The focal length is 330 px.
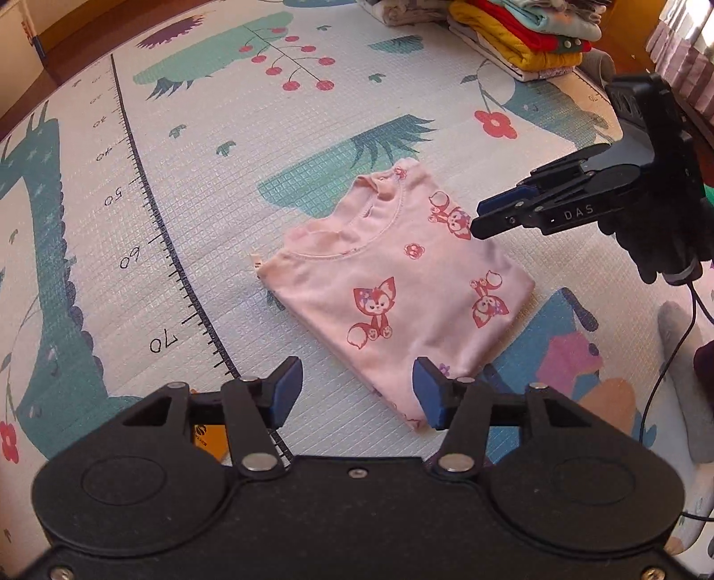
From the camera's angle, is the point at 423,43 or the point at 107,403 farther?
the point at 423,43

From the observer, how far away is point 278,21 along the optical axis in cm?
46.2

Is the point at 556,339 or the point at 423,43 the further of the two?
the point at 423,43

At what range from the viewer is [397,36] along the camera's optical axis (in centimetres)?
44.8

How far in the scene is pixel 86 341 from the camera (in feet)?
0.844

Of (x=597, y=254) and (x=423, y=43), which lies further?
(x=423, y=43)

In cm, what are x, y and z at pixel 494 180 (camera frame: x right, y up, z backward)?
(15.4, 12.2, -34.2)

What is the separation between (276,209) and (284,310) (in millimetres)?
103

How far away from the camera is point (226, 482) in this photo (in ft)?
0.167

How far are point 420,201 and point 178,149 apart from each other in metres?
0.296

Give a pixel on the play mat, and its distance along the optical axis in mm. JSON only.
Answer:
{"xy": [223, 187], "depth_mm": 322}

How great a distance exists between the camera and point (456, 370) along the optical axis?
0.261 meters

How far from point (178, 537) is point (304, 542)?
2.0cm

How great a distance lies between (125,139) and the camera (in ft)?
1.149

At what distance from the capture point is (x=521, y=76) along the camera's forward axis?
416 mm

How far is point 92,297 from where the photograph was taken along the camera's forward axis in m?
0.273

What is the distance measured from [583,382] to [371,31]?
23.77 inches

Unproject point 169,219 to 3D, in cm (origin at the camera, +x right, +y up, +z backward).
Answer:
(-20.1, 7.3, -30.7)
